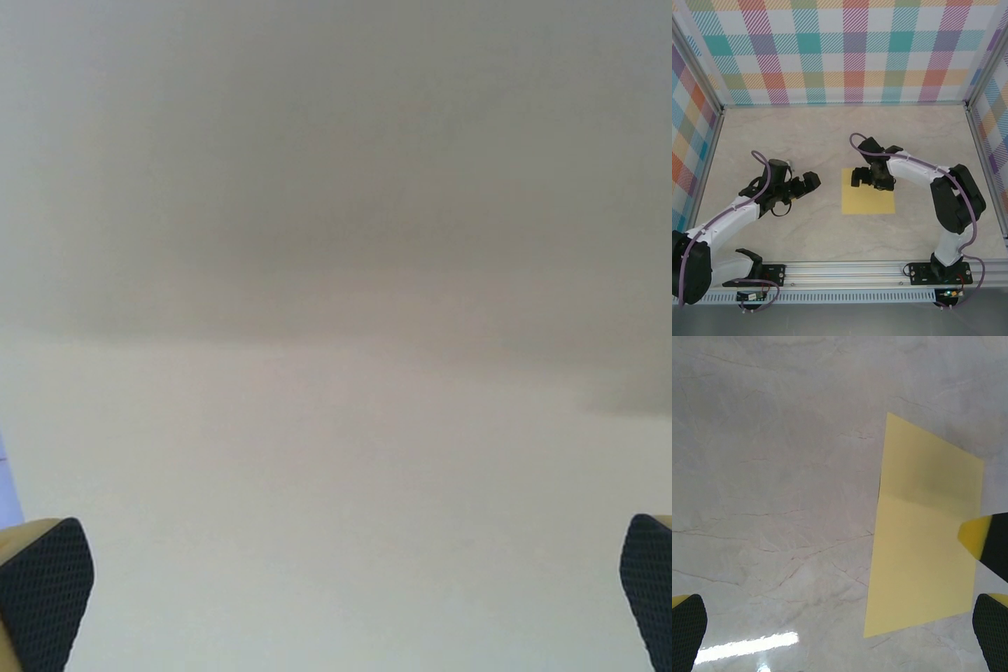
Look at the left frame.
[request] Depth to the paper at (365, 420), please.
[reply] roughly 12.7 cm
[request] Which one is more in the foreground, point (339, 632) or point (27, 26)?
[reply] point (27, 26)
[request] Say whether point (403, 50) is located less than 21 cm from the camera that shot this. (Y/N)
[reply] Y
